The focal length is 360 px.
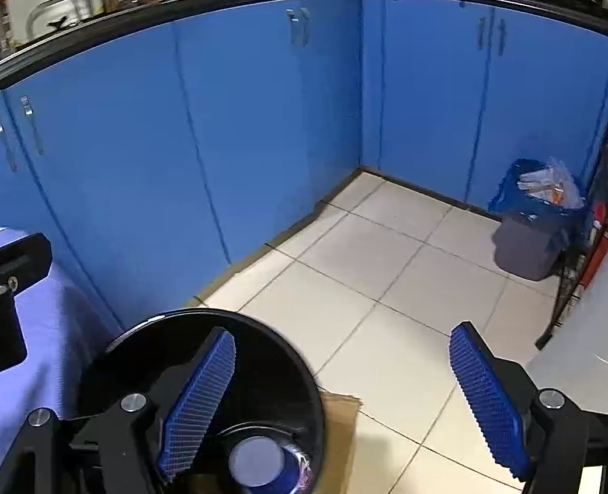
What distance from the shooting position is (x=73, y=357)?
22.2 centimetres

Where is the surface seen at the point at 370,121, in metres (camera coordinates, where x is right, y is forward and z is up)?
(0.250, 1.307, 0.484)

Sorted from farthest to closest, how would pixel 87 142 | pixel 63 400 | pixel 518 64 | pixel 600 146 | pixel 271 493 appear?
pixel 518 64 → pixel 600 146 → pixel 87 142 → pixel 271 493 → pixel 63 400

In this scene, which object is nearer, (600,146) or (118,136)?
(118,136)

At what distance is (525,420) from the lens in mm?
62

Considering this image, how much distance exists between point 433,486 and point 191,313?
626 mm

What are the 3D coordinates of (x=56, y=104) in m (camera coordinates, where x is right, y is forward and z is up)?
(-0.463, 0.508, 0.251)

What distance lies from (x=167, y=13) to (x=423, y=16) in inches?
30.46

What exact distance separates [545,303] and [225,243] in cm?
96.8

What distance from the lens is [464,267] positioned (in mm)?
1047

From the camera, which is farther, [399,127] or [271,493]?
[399,127]

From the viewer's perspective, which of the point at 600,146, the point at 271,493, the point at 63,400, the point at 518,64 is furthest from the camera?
the point at 518,64

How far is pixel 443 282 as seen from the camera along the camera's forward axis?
3.318ft

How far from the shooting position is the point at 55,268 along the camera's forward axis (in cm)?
29.0

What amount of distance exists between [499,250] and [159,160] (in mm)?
998

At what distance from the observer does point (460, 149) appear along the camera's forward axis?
111.7 cm

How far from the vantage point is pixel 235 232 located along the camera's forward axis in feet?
3.40

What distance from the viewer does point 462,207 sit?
127.1cm

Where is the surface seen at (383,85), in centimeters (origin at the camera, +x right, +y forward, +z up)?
(27.6, 117.7, 58.1)

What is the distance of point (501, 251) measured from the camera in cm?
100.7

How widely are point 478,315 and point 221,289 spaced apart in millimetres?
749

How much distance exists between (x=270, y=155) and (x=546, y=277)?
0.94 m

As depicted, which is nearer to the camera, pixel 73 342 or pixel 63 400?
pixel 63 400
